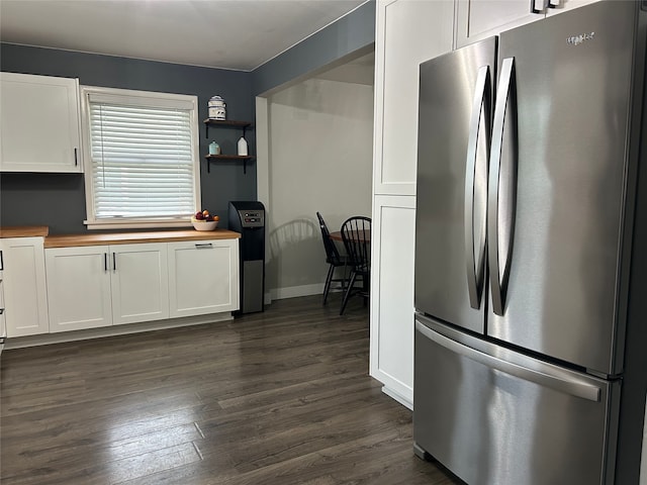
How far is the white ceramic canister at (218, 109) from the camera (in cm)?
472.7
